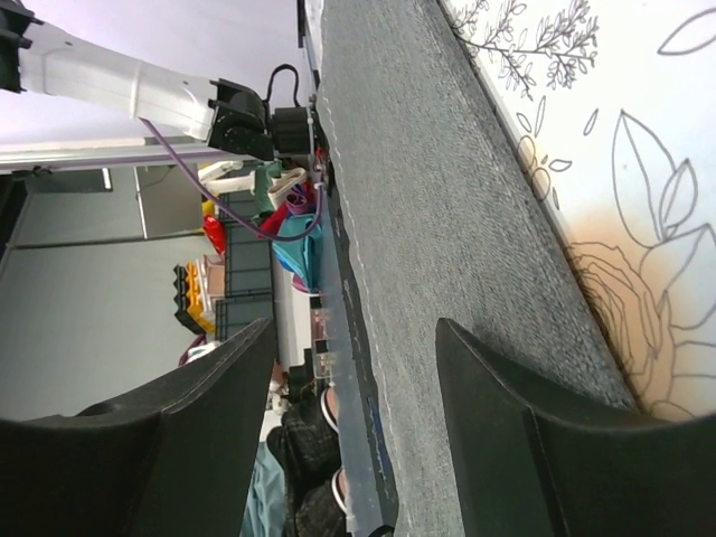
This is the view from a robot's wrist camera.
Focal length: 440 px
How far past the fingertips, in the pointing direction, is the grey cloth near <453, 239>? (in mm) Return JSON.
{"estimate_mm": 35}
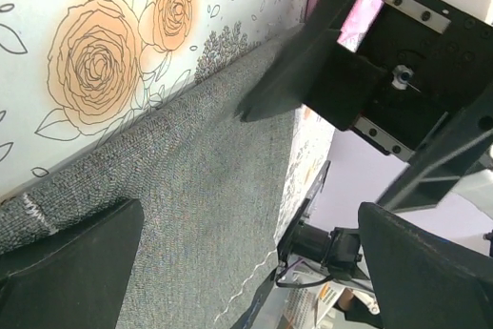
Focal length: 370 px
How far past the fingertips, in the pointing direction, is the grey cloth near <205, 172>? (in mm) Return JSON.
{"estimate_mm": 46}
